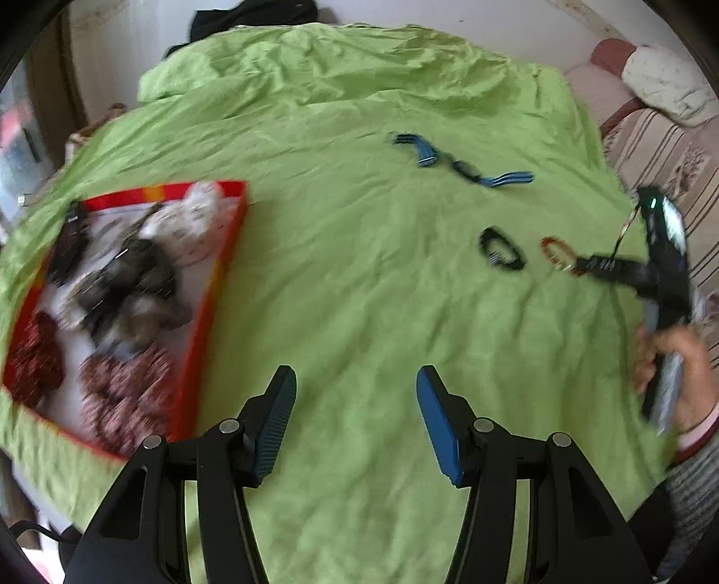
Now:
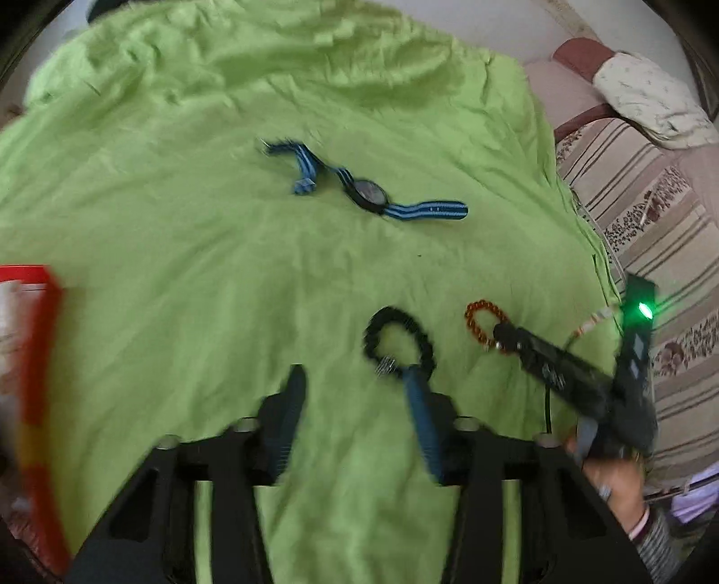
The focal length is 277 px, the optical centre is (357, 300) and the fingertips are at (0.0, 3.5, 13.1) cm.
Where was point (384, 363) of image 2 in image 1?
[493, 257]
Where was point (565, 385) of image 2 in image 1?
[615, 265]
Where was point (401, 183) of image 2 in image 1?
[487, 166]
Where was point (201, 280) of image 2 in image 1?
[374, 200]
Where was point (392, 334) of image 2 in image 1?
[496, 244]
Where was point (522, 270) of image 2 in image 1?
[579, 225]
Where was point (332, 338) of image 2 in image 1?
[460, 239]
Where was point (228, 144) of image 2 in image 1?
[362, 134]
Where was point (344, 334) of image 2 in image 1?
[467, 237]
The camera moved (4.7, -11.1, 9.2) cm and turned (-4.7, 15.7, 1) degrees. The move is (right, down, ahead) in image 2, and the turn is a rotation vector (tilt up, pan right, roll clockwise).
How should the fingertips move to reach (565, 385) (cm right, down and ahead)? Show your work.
In image 1: (615, 265)
Lens distortion: too large to triangulate
Depth by eye ~ 13.6 cm
Right of the camera ~ 13.5 cm
Down from the camera ~ 5.5 cm
Offset = (right, down, depth) - fingertips = (13.5, 5.5, 13.6) - (0.0, 3.5, 13.1) = (13.5, 2.0, 0.5) cm
Between the fingers? no
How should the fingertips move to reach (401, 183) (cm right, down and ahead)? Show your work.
In image 1: (487, 166)
Lens distortion: too large to triangulate
Depth by eye ~ 29.1 cm
Right of the camera ~ 5.0 cm
Down from the camera ~ -13.2 cm
Offset = (right, down, depth) - fingertips = (5.0, -13.2, 29.1) - (0.0, 3.5, 13.1) = (5.0, -16.7, 16.0) cm
Between the fingers? no
